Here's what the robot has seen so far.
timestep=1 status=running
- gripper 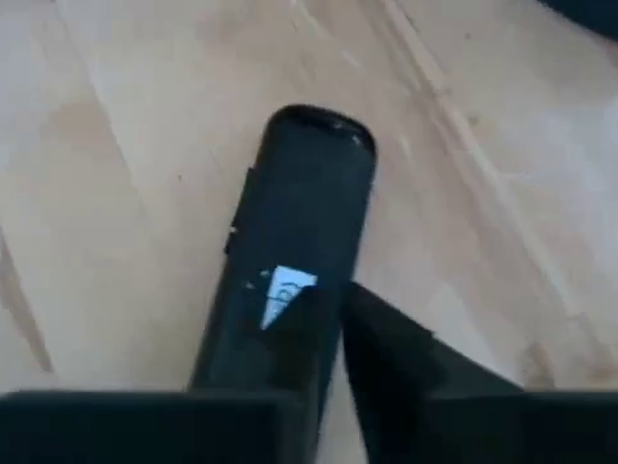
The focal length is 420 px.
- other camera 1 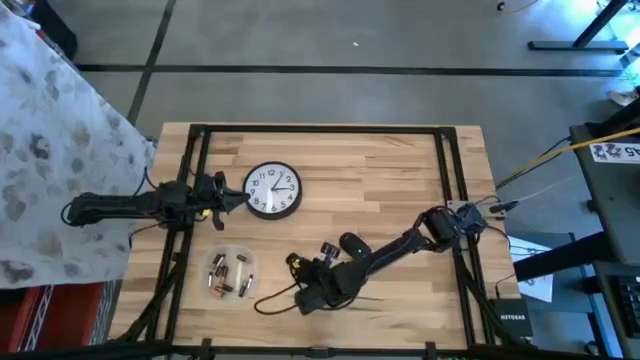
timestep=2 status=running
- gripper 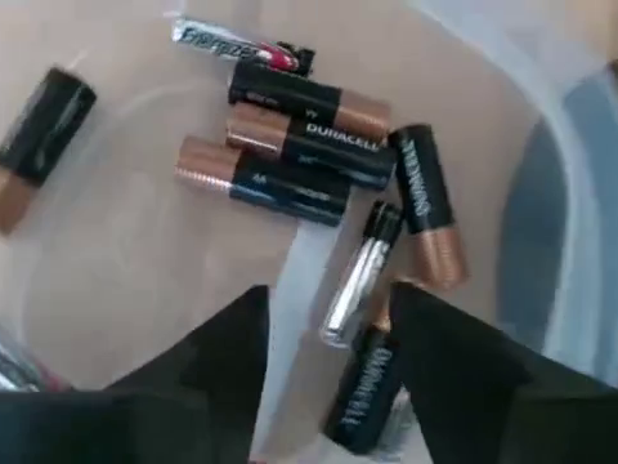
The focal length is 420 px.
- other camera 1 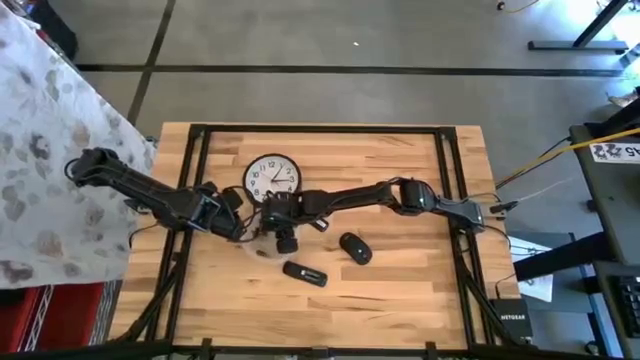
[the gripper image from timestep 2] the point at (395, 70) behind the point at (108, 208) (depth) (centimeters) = 2.1
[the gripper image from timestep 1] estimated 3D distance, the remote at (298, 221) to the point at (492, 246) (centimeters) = 8.0
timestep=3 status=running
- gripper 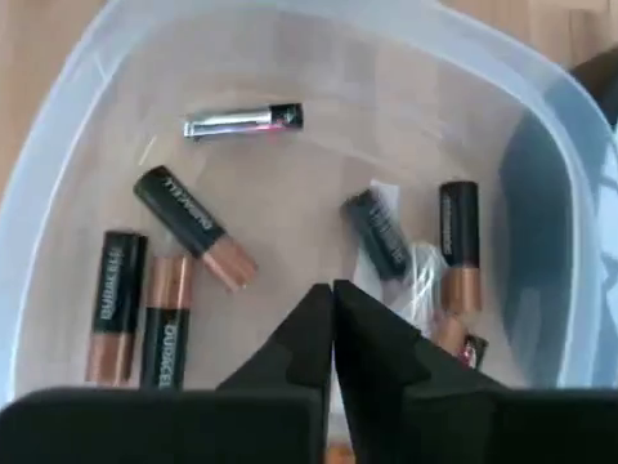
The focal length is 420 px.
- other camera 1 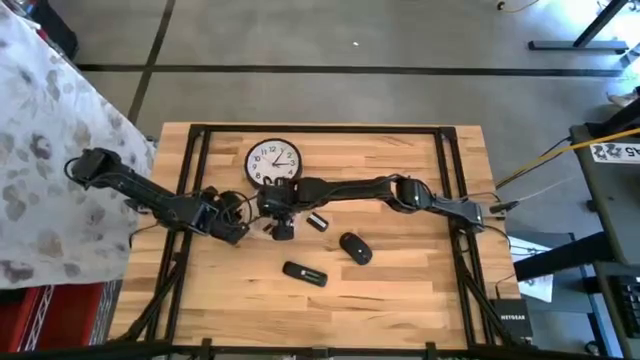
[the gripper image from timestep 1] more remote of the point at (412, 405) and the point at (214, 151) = point at (214, 151)
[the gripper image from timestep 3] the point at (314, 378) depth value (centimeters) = 6.0
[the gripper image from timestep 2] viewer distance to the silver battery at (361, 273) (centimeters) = 12.3
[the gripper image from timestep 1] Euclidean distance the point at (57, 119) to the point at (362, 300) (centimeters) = 12.3
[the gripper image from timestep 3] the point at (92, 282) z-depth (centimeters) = 15.4
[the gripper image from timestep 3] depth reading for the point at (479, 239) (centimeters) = 18.2
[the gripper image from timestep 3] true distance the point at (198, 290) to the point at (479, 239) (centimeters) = 11.9
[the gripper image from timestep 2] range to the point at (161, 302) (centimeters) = 12.4
